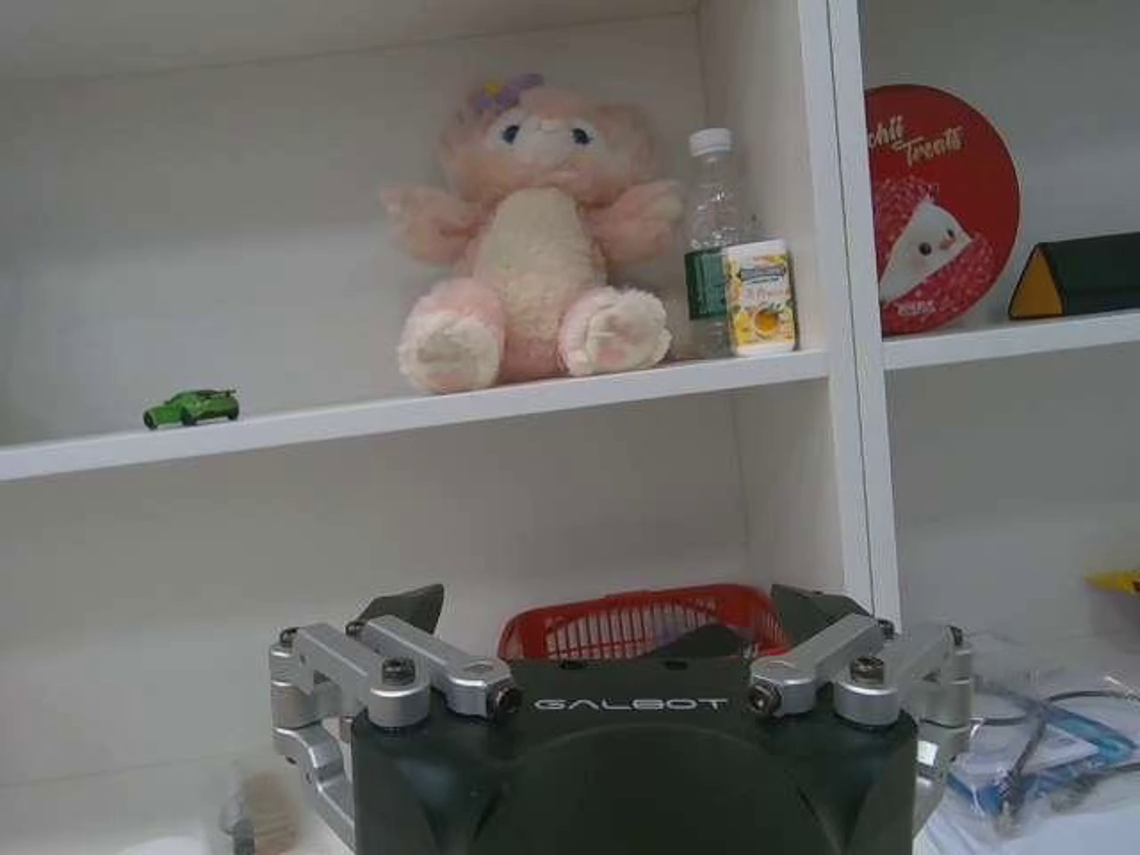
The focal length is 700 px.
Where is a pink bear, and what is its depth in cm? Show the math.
Location: (560, 200)
Edges: (401, 241), (680, 217)
Size in pixels = √((680 − 401)² + (241 − 217)²) = 280 px
True size ≈ 22.6 cm
Depth = focal length × true size ÷ size in pixels = 700 × 22.6 ÷ 280 = 56.5 cm
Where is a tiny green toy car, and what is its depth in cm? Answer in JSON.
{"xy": [200, 405], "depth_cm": 49.6}
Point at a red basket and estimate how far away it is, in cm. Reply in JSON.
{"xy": [631, 624], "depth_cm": 70.9}
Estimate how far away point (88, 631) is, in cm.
69.6
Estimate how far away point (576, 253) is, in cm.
55.4
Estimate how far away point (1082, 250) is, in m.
0.62
